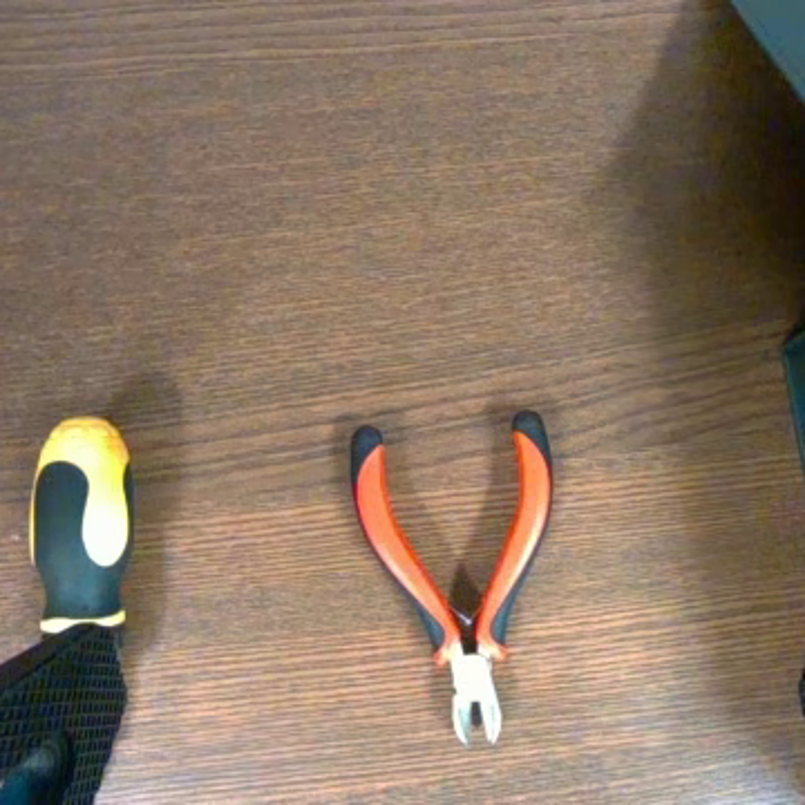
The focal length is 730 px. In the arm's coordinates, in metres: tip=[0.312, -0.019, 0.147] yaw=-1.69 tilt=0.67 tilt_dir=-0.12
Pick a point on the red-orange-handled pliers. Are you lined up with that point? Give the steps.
Red-orange-handled pliers: pixel (468, 638)
Spot straight below the gripper: (460, 599)
Gap right in the image ~ 0.002 m
Gap up in the image ~ -0.012 m
Image right, in the arm's axes = (cos(yaw), sin(yaw)) = (cos(-1.69), sin(-1.69)) = (-0.119, -0.993)
Image up, in the arm's axes = (-sin(yaw), cos(yaw)) = (0.993, -0.119)
Move = gap right * image right + gap up * image up = 0.002 * (-0.119, -0.993) + (-0.012) * (0.993, -0.119) = (-0.012, -0.001) m
New position = tip + move = (0.312, -0.019) + (-0.012, -0.001) = (0.300, -0.020) m
Length of the move = sqrt((-0.012)**2 + (-0.001)**2) = 0.012 m
Lined up (within 0.02 m)? 0.012 < 0.02, so yes
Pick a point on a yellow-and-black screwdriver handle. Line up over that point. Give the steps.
Yellow-and-black screwdriver handle: pixel (79, 522)
Spot straight below the gripper: (460, 599)
Gap right in the image ~ -0.118 m
Gap up in the image ~ 0.023 m
Image right, in the arm's axes = (cos(yaw), sin(yaw)) = (cos(-1.69), sin(-1.69)) = (-0.119, -0.993)
Image up, in the arm's axes = (-sin(yaw), cos(yaw)) = (0.993, -0.119)
Move = gap right * image right + gap up * image up = -0.118 * (-0.119, -0.993) + 0.023 * (0.993, -0.119) = (0.037, 0.114) m
New position = tip + move = (0.312, -0.019) + (0.037, 0.114) = (0.349, 0.095) m
Length of the move = sqrt(0.037**2 + 0.114**2) = 0.120 m
Lined up before the move (within 0.02 m)? 0.120 >= 0.02, so no
